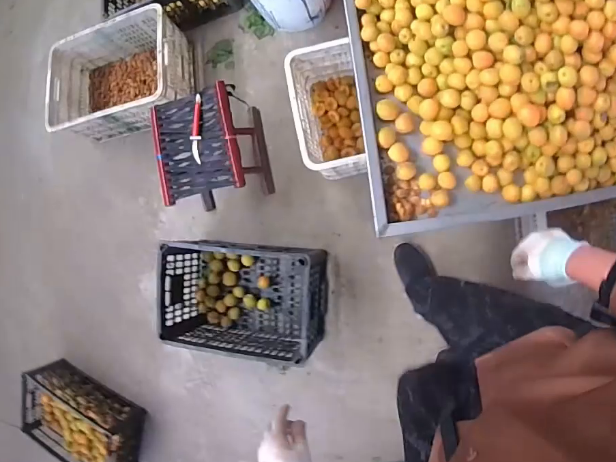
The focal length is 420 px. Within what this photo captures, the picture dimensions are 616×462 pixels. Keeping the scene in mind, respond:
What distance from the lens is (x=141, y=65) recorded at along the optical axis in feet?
4.608

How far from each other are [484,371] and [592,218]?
0.935m

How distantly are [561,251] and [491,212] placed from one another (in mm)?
380

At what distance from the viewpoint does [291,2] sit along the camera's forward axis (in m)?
1.120

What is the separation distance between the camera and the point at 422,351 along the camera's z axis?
1.263 metres

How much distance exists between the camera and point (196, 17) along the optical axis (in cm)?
135.6

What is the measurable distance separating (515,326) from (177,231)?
112.4cm

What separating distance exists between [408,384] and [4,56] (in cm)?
205.4

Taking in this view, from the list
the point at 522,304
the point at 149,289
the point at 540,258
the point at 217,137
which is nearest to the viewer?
the point at 540,258

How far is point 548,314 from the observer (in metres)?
0.537

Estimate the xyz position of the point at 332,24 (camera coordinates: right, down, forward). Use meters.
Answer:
(0.084, -0.729, 1.361)

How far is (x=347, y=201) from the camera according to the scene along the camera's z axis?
1.333 meters

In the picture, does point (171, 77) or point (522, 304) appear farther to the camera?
point (171, 77)

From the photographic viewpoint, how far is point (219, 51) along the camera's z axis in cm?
139.2

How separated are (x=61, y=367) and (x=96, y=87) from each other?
114.6cm

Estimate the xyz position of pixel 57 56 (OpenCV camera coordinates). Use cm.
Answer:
(-93.2, -58.2, 123.3)

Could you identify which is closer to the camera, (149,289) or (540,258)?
(540,258)

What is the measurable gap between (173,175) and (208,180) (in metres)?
0.109

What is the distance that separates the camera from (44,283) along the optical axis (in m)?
1.484

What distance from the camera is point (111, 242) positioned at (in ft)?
4.758

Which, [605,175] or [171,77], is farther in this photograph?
[171,77]

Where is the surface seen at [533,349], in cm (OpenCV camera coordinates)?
(28.1, 16.5, 46.9)

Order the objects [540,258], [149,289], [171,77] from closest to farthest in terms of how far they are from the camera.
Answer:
[540,258] → [171,77] → [149,289]
